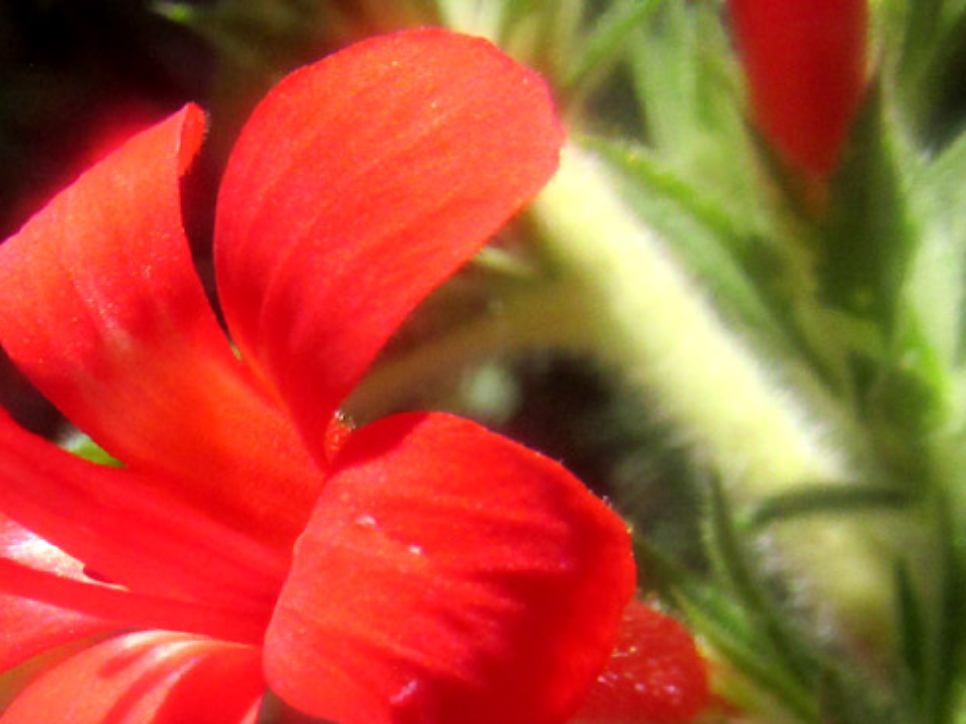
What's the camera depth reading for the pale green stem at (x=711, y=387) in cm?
6.6 cm.
